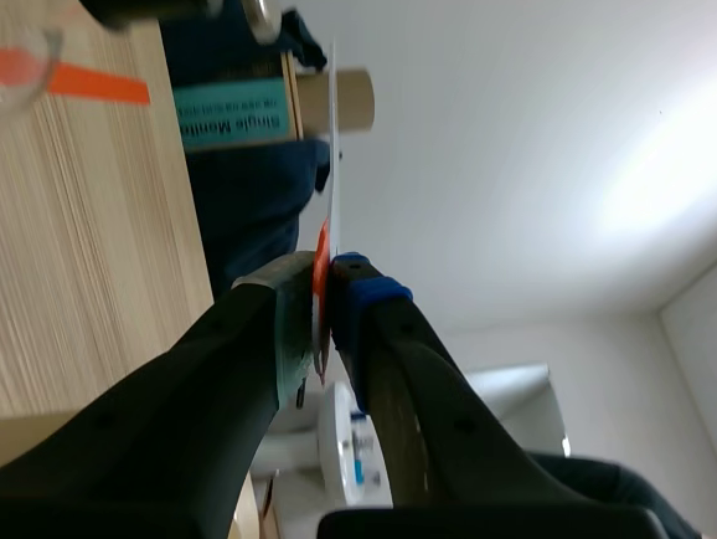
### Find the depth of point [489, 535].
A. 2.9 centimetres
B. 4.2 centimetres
B. 4.2 centimetres

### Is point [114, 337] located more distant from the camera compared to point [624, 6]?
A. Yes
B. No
B. No

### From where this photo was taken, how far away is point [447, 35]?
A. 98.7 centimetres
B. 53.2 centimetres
A. 98.7 centimetres

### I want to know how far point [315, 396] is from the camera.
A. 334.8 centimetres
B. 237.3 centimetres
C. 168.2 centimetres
B. 237.3 centimetres

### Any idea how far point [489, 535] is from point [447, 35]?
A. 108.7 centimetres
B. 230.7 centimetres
A. 108.7 centimetres

